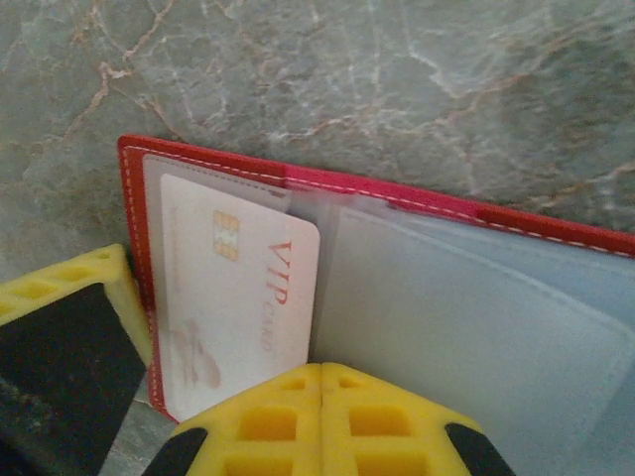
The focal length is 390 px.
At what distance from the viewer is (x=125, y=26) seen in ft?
0.35

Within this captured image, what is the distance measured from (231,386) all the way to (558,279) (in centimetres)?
9.4

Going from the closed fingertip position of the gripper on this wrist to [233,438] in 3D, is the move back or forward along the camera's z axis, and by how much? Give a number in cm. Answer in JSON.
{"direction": "back", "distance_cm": 3.1}

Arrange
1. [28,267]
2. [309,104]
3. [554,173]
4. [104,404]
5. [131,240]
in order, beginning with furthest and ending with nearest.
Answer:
[28,267], [131,240], [104,404], [309,104], [554,173]

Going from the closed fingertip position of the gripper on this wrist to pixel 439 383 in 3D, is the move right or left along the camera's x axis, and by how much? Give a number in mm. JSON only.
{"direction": "right", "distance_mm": 25}

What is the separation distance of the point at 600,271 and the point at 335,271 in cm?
5.0

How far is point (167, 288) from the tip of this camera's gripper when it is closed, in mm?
61

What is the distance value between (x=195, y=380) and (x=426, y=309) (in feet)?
0.28

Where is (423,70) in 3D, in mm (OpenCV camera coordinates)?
(19, -30, 72)

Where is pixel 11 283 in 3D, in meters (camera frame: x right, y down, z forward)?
(-0.082, 0.013, 0.101)

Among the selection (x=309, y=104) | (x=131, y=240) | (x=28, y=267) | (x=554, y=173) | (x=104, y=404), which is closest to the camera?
(x=554, y=173)

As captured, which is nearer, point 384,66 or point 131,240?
point 384,66

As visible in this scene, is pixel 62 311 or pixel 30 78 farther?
pixel 30 78

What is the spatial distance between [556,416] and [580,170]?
46 millimetres

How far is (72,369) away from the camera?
0.314ft

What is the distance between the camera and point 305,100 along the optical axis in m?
0.09

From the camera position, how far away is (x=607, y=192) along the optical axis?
0.06m

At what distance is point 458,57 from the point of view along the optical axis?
0.223ft

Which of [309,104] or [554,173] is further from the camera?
[309,104]

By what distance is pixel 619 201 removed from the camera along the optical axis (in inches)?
2.44

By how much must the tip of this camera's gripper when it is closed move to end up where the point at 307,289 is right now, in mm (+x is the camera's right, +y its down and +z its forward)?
(-4, -22, 1)

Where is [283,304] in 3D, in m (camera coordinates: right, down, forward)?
(-0.010, 0.018, 0.099)

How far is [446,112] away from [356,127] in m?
0.02

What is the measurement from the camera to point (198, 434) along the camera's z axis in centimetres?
6.2

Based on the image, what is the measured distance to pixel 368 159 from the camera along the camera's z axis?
0.08m

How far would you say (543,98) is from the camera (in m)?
0.06
